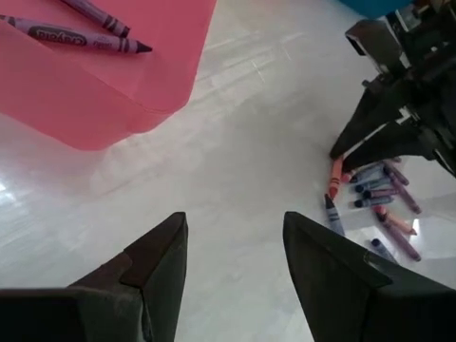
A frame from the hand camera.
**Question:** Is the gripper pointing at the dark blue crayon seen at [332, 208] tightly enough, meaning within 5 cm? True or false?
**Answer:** False.

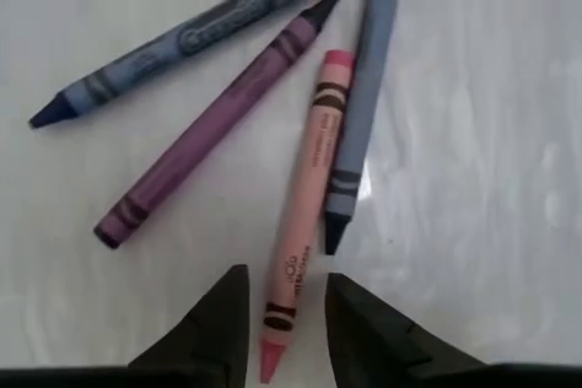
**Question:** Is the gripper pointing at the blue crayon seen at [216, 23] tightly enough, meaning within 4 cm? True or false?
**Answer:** False.

